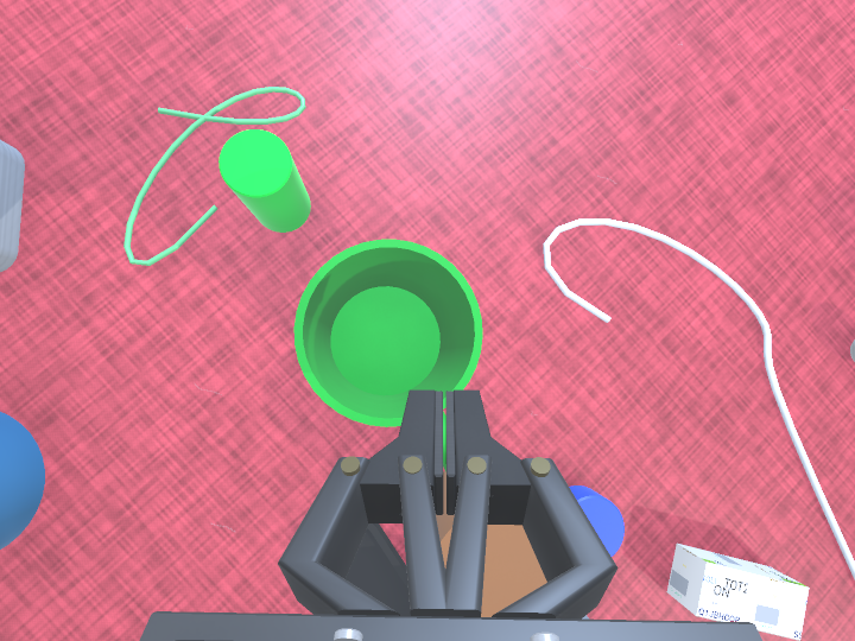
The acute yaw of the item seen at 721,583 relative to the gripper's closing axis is 16°.
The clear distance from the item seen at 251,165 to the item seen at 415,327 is 4.8 centimeters.
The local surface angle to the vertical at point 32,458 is 0°.
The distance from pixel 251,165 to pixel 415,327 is 11.6 centimeters.
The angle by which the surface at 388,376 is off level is 0°.
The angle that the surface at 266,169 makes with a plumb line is 90°.
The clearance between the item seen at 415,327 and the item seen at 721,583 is 15.2 centimeters.
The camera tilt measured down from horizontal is 82°.
